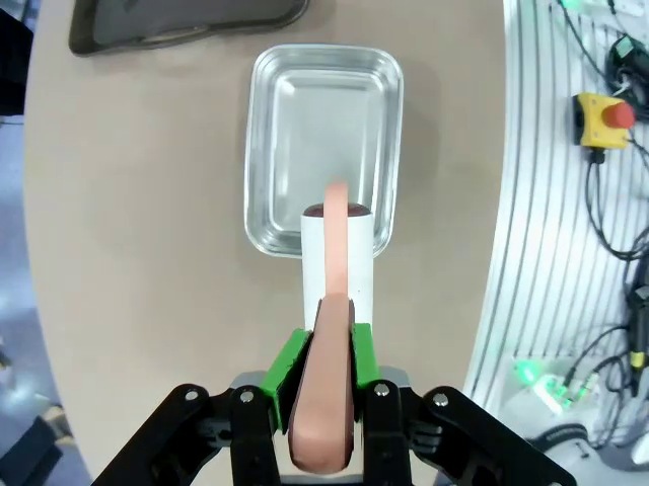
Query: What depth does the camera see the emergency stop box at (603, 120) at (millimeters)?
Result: 394
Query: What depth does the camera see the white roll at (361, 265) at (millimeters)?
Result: 196
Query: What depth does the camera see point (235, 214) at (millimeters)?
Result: 370
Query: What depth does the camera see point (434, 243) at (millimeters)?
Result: 364
